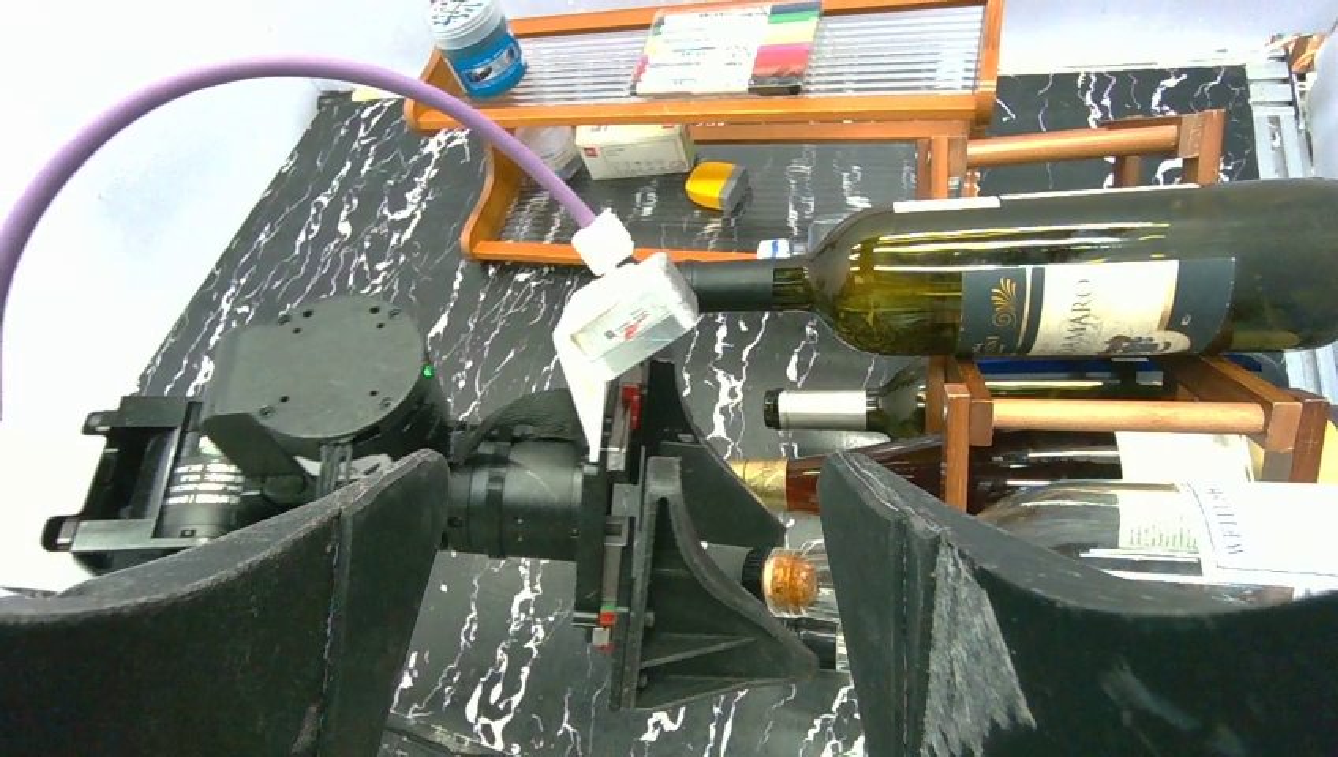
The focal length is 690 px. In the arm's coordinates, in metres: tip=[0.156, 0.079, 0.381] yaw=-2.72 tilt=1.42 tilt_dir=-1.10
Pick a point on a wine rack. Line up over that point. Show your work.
Wine rack: pixel (1223, 401)
Spot straight below the gripper: (740, 599)
Offset right in the picture ≈ 0.199 m
Offset up in the picture ≈ 0.074 m
Picture right, in the arm's axes = (cos(yaw), sin(yaw)) = (cos(-2.72), sin(-2.72)) = (-0.912, -0.409)
Picture up, in the arm's axes = (-sin(yaw), cos(yaw)) = (0.409, -0.912)
Move = offset right * picture right + offset up * picture up = 0.199 * (-0.912, -0.409) + 0.074 * (0.409, -0.912) = (-0.151, -0.149) m
Target = tip + move = (0.156, 0.079) + (-0.151, -0.149) = (0.005, -0.070) m
Distance to move = sqrt((-0.151)^2 + (-0.149)^2) = 0.212 m
Already lined up (within 0.02 m)? 0.212 >= 0.02, so no
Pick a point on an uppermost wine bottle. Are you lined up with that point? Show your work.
Uppermost wine bottle: pixel (1182, 267)
Spot straight below the gripper: (740, 599)
Offset right in the picture ≈ 0.188 m
Offset up in the picture ≈ 0.118 m
Picture right, in the arm's axes = (cos(yaw), sin(yaw)) = (cos(-2.72), sin(-2.72)) = (-0.912, -0.409)
Picture up, in the arm's axes = (-sin(yaw), cos(yaw)) = (0.409, -0.912)
Move = offset right * picture right + offset up * picture up = 0.188 * (-0.912, -0.409) + 0.118 * (0.409, -0.912) = (-0.123, -0.185) m
Target = tip + move = (0.156, 0.079) + (-0.123, -0.185) = (0.033, -0.106) m
Distance to move = sqrt((-0.123)^2 + (-0.185)^2) = 0.222 m
Lined up (within 0.02 m)? 0.222 >= 0.02, so no
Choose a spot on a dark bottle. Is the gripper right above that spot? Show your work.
Dark bottle: pixel (884, 409)
Spot straight below the gripper: (740, 599)
Offset right in the picture ≈ 0.074 m
Offset up in the picture ≈ 0.151 m
Picture right, in the arm's axes = (cos(yaw), sin(yaw)) = (cos(-2.72), sin(-2.72)) = (-0.912, -0.409)
Picture up, in the arm's axes = (-sin(yaw), cos(yaw)) = (0.409, -0.912)
Move = offset right * picture right + offset up * picture up = 0.074 * (-0.912, -0.409) + 0.151 * (0.409, -0.912) = (-0.006, -0.168) m
Target = tip + move = (0.156, 0.079) + (-0.006, -0.168) = (0.150, -0.089) m
Distance to move = sqrt((-0.006)^2 + (-0.168)^2) = 0.168 m
Lined up (within 0.02 m)? 0.168 >= 0.02, so no
